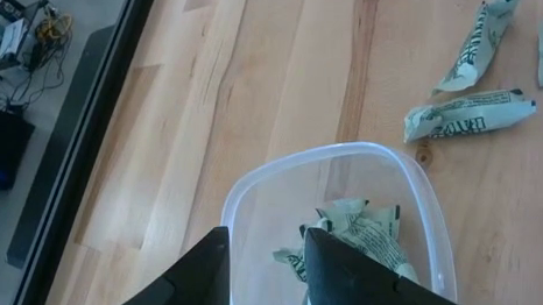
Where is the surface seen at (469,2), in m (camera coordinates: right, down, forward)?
(0.104, -0.079, 0.215)

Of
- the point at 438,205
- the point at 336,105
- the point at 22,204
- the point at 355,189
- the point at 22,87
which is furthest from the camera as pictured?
the point at 22,87

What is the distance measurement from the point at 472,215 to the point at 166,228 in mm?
188

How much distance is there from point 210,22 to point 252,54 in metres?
0.07

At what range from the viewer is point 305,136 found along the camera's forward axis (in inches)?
9.19

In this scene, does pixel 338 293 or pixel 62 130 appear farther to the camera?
pixel 62 130

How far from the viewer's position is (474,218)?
6.80 inches

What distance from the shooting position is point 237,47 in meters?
0.30

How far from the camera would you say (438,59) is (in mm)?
211

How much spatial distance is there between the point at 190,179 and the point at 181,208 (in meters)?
0.02

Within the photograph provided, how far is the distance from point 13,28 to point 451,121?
3331 millimetres

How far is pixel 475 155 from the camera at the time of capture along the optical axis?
0.599 ft

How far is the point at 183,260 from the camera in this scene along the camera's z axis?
80 millimetres

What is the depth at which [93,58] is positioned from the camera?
2195 mm

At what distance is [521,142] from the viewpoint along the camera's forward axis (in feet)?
0.58

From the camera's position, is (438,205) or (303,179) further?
(303,179)

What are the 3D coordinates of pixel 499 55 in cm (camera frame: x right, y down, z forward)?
(10.9, -4.7, 19.6)

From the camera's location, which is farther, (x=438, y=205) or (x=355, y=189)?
(x=355, y=189)

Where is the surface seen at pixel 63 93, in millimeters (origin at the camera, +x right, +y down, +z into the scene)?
(-1290, -368, 2246)

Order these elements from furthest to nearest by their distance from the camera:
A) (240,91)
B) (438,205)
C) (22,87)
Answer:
(22,87), (240,91), (438,205)

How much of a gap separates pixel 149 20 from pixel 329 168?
265mm

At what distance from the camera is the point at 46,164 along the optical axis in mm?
2048

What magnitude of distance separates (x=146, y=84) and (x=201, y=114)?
0.282 ft
